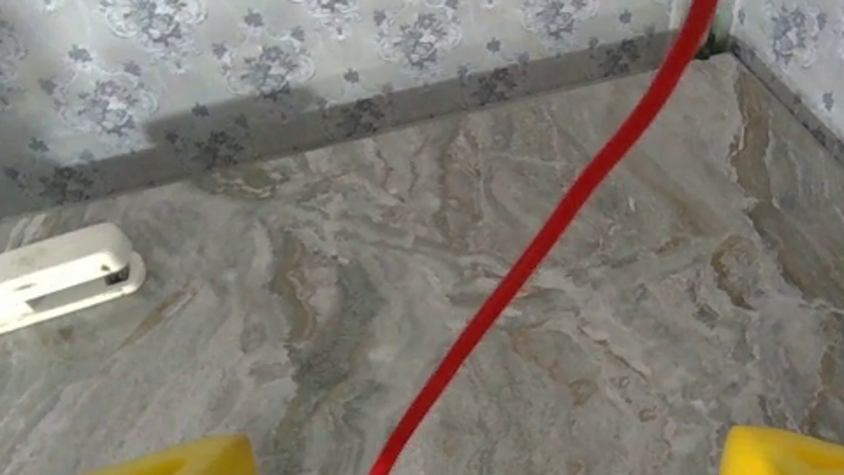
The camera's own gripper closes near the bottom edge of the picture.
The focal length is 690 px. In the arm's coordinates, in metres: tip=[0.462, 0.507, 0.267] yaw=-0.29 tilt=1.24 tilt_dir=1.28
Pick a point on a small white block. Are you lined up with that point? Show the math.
Small white block: pixel (34, 282)
Spot straight below the gripper: below the picture
Gap right in the picture ≈ -0.255 m
Gap up in the picture ≈ 0.204 m
Picture right, in the arm's axes = (cos(yaw), sin(yaw)) = (cos(-0.29), sin(-0.29)) = (0.958, -0.286)
Picture up, in the arm's axes = (-sin(yaw), cos(yaw)) = (0.286, 0.958)
Move = gap right · picture right + gap up · picture up = -0.255 · (0.958, -0.286) + 0.204 · (0.286, 0.958) = (-0.186, 0.268) m
Goal = tip + move = (0.462, 0.507) + (-0.186, 0.268) = (0.276, 0.775) m
Distance to move = √((-0.186)² + 0.268²) = 0.326 m
Lined up (within 0.02 m)? 0.326 ≥ 0.02, so no
